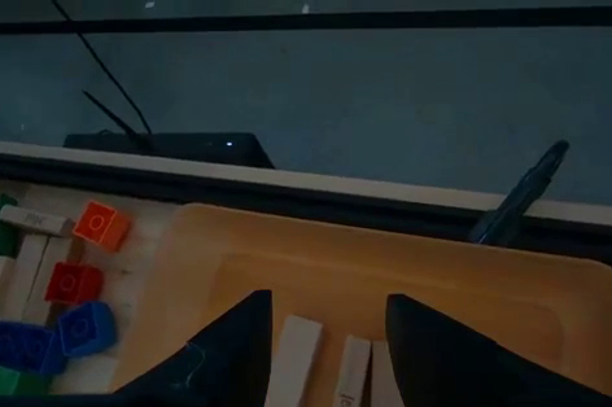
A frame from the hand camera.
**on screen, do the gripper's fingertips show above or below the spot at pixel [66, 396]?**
above

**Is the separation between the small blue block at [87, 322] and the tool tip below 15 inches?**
yes

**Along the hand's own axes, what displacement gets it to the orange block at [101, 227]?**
6.6 inches to the left, 2.3 inches down and 8.9 inches forward

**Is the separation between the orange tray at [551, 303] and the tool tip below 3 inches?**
no

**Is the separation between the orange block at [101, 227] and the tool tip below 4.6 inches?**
no

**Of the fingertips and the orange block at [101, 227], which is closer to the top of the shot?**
the orange block at [101, 227]

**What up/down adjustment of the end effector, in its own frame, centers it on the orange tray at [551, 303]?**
2.8 inches down

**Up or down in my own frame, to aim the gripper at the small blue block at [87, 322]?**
down

